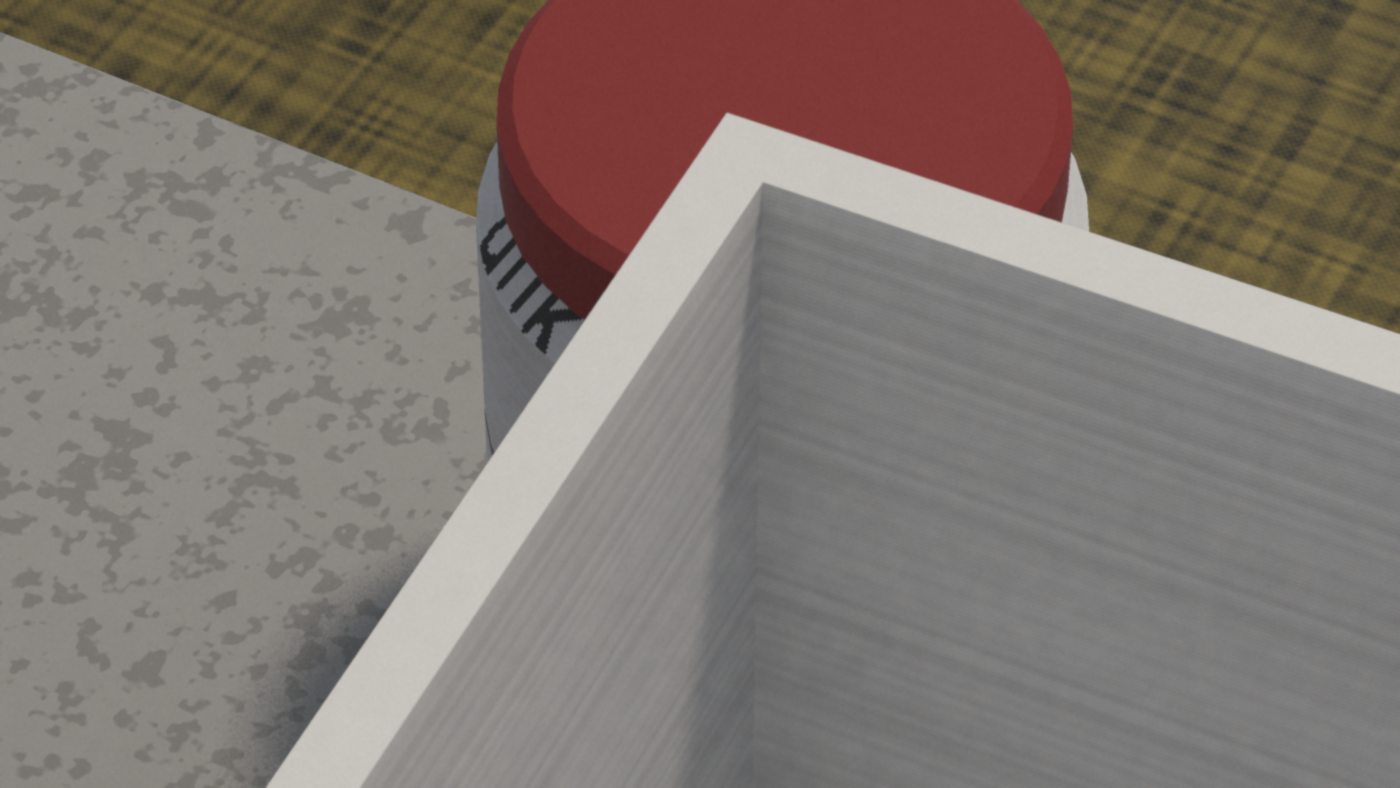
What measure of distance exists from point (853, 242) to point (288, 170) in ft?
0.85

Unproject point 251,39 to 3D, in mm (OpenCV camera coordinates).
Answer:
(-158, -125, 1647)

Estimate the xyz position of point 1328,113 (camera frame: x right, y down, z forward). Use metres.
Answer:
(0.219, -0.098, 1.622)

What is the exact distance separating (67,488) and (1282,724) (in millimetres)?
236

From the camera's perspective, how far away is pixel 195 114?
730 mm

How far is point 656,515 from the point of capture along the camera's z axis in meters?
0.48

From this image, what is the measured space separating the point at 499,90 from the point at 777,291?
9.4cm

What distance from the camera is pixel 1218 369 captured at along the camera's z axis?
1.527 feet

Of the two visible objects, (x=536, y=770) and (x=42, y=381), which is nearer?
(x=536, y=770)

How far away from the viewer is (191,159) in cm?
72.3

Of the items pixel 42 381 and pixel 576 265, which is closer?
pixel 576 265

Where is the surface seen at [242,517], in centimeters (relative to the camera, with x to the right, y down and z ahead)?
(-6.6, 1.8, 67.2)

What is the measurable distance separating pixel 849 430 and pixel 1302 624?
0.05 m

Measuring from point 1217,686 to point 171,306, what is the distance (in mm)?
247

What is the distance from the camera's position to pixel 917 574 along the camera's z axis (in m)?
0.51

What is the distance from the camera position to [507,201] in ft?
1.86

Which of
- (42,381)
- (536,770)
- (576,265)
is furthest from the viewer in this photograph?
(42,381)

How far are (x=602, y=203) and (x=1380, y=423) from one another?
4.95 inches

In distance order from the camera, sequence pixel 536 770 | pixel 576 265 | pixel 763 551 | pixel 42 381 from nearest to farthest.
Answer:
pixel 536 770
pixel 763 551
pixel 576 265
pixel 42 381

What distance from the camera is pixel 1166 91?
162.9cm

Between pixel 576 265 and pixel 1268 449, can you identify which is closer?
pixel 1268 449

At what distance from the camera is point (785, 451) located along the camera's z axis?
50.4cm

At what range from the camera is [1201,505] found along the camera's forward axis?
0.48 metres
